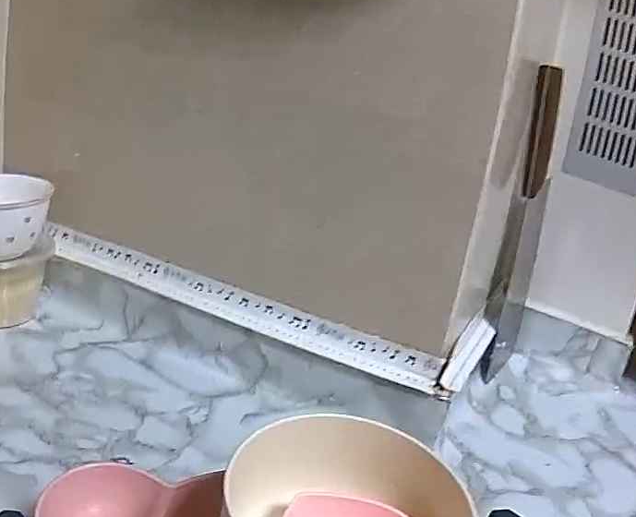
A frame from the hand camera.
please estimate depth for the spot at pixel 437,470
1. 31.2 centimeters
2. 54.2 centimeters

1

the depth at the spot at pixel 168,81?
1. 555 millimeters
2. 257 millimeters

1

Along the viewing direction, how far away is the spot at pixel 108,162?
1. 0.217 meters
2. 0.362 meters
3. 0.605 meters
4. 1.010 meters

3

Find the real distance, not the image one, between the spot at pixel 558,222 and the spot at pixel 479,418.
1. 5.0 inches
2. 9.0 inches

2

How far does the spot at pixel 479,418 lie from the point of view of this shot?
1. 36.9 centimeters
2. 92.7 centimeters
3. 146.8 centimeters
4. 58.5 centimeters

4

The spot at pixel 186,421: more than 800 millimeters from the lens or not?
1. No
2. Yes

1

